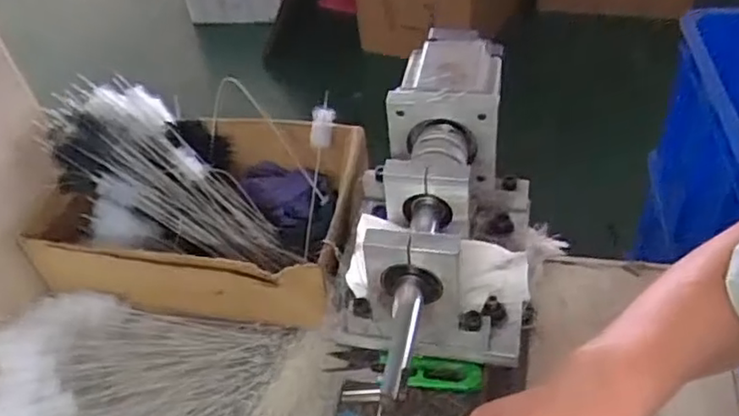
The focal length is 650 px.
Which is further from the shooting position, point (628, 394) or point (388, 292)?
point (388, 292)

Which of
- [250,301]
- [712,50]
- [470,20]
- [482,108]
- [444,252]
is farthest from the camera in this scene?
[470,20]

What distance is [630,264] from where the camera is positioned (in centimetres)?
59.3

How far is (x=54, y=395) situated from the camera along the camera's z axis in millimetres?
504

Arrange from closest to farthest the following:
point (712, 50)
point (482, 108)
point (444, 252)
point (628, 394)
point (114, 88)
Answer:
point (628, 394), point (444, 252), point (482, 108), point (114, 88), point (712, 50)

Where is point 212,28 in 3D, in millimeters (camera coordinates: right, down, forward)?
(-664, -757, 2739)

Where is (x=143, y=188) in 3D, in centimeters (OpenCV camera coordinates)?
(-20.7, -1.8, 59.3)

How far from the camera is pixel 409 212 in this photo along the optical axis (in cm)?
47.9

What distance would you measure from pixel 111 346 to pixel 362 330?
8.80 inches

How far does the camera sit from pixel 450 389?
47.7 cm

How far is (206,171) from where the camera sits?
0.614 metres

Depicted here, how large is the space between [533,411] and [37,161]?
0.502 metres

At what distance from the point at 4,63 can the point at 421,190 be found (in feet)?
1.293

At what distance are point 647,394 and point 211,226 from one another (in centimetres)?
39.3

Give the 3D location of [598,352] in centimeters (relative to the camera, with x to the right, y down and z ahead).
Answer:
(12.6, 8.0, 36.0)

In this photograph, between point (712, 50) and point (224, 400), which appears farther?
point (712, 50)

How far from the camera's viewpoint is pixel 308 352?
1.812 feet

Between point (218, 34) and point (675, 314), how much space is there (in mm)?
2662

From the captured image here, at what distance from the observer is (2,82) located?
57.5 centimetres

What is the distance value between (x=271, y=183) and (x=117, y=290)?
17.6 cm

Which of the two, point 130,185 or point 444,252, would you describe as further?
point 130,185

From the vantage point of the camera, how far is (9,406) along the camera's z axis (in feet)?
1.592

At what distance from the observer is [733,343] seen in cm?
37.4
